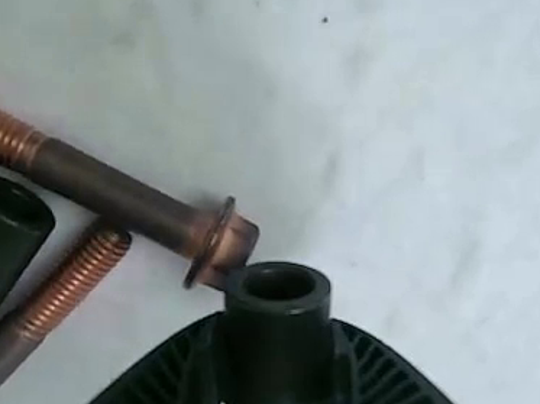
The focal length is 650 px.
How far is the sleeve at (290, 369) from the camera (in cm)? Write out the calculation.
Actual size ≈ 2.2 cm
Edge pixels: (217, 369), (335, 369)
Size in pixels = 335 - 217 = 118 px
Distance from the camera = focal length * actual size / size in pixels = 650 * 2.2 / 118 = 12.1 cm
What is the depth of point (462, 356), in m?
0.152
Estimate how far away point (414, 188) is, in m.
0.138
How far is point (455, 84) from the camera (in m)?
0.132
